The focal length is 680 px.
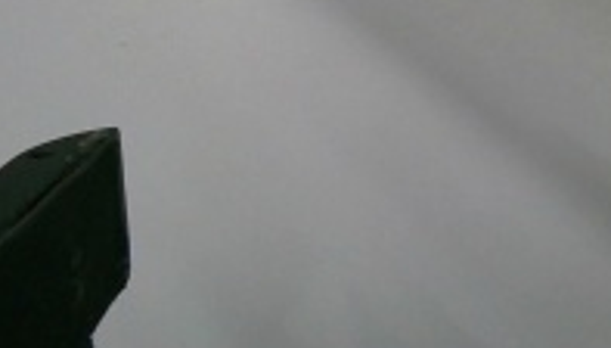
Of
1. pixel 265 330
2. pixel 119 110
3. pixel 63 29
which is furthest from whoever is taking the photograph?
pixel 63 29

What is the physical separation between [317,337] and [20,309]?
3.53 inches

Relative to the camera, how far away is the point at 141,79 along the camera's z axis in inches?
7.84

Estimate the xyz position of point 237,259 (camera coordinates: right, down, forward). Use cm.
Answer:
(-1.6, 2.0, 16.4)

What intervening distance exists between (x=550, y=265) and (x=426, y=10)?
0.088m

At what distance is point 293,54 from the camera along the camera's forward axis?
0.198 m

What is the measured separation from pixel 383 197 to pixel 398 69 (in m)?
0.042

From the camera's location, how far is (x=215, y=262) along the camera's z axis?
16.5 cm

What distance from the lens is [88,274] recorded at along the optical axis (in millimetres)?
82

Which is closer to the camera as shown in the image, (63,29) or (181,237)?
(181,237)

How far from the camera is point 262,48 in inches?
7.89

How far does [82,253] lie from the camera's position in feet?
0.264

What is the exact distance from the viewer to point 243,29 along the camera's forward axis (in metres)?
0.206

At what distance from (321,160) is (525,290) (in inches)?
2.36

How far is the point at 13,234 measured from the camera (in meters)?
0.068

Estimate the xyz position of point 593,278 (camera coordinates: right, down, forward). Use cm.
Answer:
(6.5, 2.4, 15.0)

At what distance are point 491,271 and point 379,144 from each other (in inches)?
1.74

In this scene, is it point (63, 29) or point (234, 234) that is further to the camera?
point (63, 29)

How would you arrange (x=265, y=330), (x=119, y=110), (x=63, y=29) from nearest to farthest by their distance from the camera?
1. (x=265, y=330)
2. (x=119, y=110)
3. (x=63, y=29)

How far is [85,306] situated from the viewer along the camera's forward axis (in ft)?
0.269

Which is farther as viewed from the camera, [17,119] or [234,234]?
[17,119]

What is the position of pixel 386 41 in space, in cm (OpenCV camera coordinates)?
(2.4, -3.9, 19.6)

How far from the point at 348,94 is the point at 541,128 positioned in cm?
5.3
